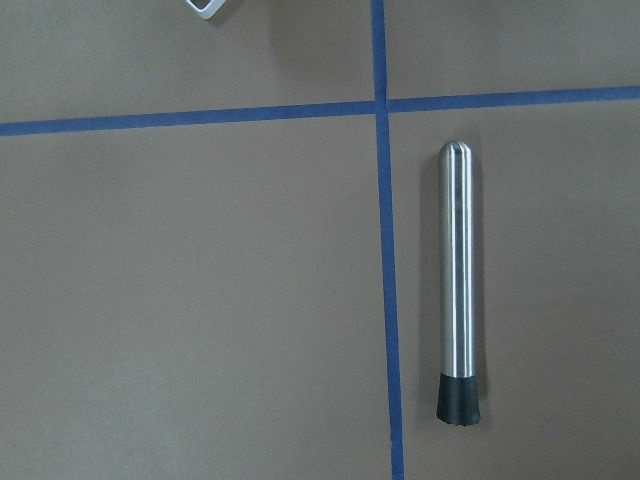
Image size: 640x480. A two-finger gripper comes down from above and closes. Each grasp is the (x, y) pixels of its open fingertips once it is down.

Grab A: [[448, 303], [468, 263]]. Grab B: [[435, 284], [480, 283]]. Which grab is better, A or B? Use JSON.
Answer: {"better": "B", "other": "too_narrow"}

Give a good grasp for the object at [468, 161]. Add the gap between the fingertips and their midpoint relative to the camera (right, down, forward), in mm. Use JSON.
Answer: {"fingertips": [[422, 290], [494, 291]], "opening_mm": 55, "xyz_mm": [106, 37, 360]}

